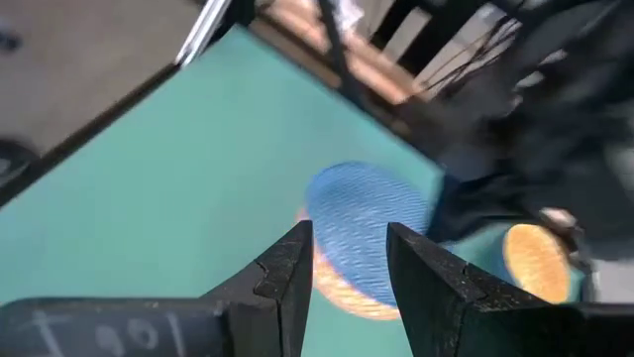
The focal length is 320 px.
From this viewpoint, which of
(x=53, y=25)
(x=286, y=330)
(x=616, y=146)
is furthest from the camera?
(x=53, y=25)

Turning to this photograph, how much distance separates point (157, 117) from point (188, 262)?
19.1 centimetres

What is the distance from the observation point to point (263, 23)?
0.546m

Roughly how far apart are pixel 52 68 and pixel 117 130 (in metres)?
1.013

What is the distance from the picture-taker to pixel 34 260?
30.1 centimetres

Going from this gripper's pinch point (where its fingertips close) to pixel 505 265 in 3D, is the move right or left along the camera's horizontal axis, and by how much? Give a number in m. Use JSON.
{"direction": "right", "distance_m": 0.263}

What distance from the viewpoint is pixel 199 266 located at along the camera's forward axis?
1.153 ft

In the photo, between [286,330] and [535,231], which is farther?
[535,231]

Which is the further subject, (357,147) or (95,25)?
(95,25)

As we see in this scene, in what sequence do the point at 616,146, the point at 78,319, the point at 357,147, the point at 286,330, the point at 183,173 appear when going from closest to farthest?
the point at 78,319 < the point at 286,330 < the point at 616,146 < the point at 183,173 < the point at 357,147

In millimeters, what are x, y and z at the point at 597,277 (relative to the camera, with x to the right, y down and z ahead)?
(496, 172, 566)

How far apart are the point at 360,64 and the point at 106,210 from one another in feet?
1.502

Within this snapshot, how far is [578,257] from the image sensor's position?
22.70 inches

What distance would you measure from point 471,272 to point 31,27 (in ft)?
5.231

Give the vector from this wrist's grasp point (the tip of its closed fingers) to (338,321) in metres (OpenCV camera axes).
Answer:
(0.012, 0.146, 0.265)

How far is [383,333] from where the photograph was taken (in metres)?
0.388

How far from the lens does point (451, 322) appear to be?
6.3 cm

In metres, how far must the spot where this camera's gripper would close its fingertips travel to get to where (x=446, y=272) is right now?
0.043

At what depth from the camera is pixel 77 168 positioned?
34.9 centimetres

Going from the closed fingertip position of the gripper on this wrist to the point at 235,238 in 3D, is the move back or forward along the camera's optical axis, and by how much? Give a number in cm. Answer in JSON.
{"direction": "forward", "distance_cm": 27.2}

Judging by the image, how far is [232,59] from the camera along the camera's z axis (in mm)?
502

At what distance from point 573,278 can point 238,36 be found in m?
0.705

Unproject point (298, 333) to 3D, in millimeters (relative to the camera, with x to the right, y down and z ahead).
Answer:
(-5, 39, 83)

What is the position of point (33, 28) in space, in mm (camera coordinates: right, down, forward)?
(-1012, -537, 1129)

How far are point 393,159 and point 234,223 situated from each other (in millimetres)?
287

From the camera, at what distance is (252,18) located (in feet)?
1.755

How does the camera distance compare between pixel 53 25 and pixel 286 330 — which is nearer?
pixel 286 330
